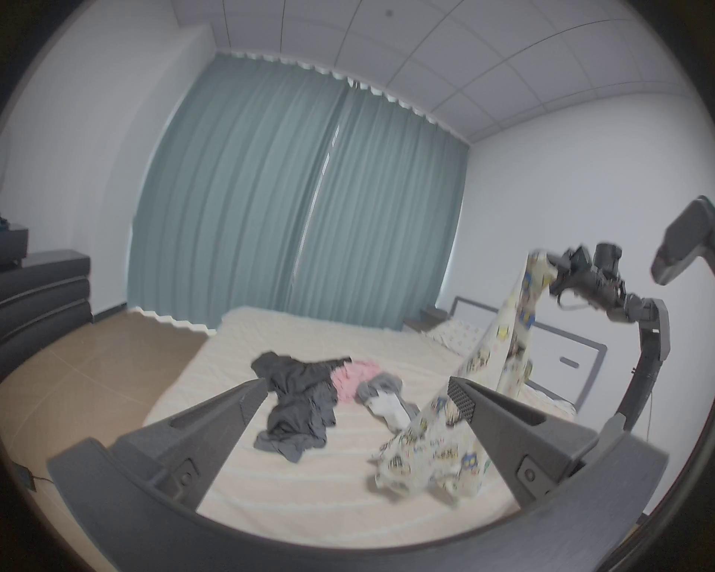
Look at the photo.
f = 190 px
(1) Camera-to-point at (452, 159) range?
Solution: 1.96 m
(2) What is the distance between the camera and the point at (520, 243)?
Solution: 1.34 m
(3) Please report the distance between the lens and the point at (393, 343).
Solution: 1.39 m
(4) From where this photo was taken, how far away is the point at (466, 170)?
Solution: 2.05 m
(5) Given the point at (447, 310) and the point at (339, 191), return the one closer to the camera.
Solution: The point at (339, 191)
